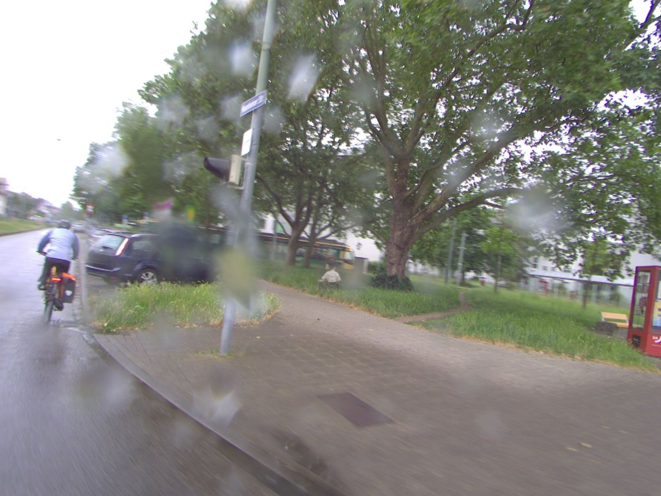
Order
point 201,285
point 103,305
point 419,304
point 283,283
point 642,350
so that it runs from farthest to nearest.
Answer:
point 283,283
point 419,304
point 201,285
point 642,350
point 103,305

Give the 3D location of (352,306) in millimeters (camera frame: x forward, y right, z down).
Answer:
(12564, 682, 1758)

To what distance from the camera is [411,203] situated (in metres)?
17.1

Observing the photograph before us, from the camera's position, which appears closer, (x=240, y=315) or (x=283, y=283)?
(x=240, y=315)

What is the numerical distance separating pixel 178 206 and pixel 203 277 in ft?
125

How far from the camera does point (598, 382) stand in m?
6.87

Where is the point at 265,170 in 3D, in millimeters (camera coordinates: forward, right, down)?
(22160, -3524, -4027)

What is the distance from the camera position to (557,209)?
55.7ft

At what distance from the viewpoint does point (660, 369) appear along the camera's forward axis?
331 inches

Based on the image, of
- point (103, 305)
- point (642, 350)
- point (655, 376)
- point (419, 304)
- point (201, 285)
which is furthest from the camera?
point (419, 304)

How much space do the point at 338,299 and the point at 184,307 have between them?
21.2 ft

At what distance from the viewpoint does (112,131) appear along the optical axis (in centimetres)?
3272

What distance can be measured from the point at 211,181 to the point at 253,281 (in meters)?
13.1

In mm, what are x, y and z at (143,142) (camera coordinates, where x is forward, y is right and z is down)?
(29116, -13349, -7216)

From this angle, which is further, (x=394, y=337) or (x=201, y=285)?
(x=201, y=285)

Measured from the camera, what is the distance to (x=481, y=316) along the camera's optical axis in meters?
11.8

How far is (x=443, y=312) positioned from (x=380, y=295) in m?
2.50

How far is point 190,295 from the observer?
28.6 feet

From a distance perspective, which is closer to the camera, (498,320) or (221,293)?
(221,293)

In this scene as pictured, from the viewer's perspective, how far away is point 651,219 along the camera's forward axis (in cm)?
1781

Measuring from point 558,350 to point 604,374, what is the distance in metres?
1.55

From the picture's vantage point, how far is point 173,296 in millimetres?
9058

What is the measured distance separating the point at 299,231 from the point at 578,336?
17.8 metres
